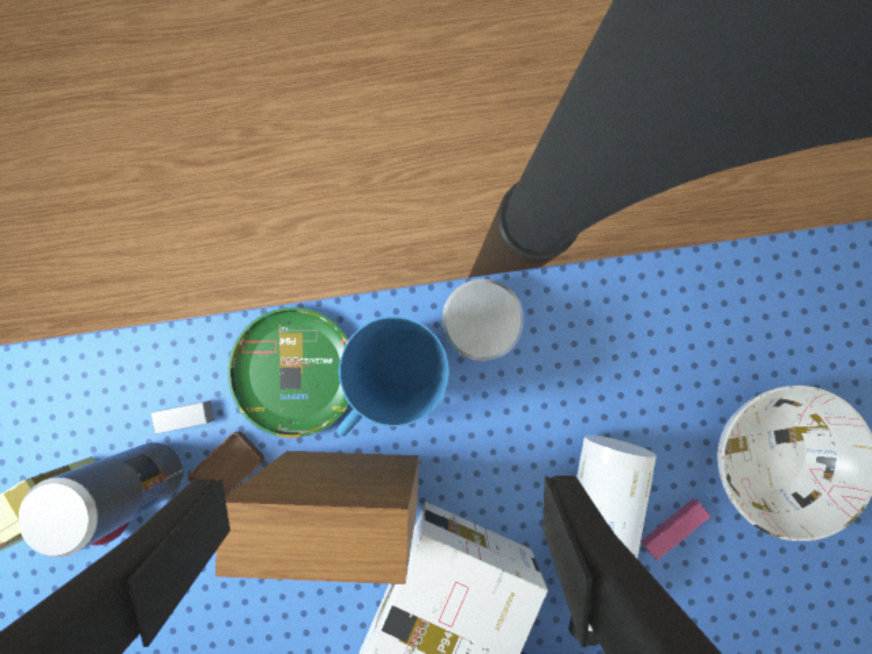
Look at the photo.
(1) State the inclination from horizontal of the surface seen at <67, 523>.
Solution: 0 deg
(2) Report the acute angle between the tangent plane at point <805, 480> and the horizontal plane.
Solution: 46 deg
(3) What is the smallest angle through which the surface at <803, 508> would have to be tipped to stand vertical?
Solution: 38 deg
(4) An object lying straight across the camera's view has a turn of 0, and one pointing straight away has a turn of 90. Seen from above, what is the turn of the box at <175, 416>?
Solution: 12 deg
